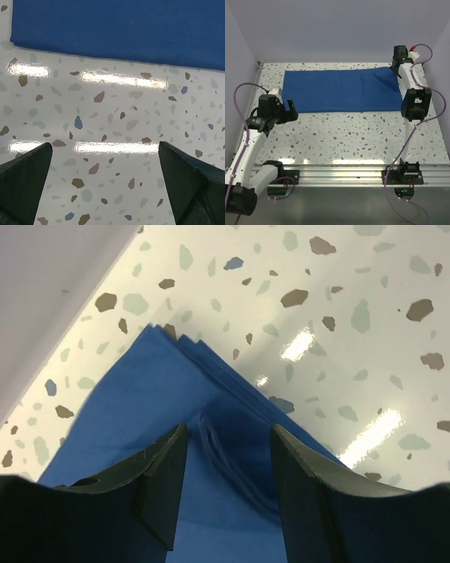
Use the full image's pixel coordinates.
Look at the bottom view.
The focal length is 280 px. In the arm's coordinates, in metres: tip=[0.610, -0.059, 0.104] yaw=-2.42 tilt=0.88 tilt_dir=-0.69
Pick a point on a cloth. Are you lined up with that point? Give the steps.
Cloth: pixel (140, 408)
Going straight down, the gripper lands at: (247, 419)
Error right in the image ≈ -0.093 m
Error up in the image ≈ 0.008 m
Image right, in the arm's axes = (cos(yaw), sin(yaw)) = (cos(-2.42), sin(-2.42)) = (-0.751, -0.661)
Image up, in the arm's axes = (-sin(yaw), cos(yaw)) = (0.661, -0.751)
Move = error right × image right + error up × image up = -0.093 × (-0.751, -0.661) + 0.008 × (0.661, -0.751) = (0.075, 0.055) m
Goal = tip + move = (0.610, -0.059) + (0.075, 0.055) = (0.685, -0.004) m
Distance to move = √(0.075² + 0.055²) = 0.093 m
Lined up (within 0.02 m)? 0.093 ≥ 0.02, so no
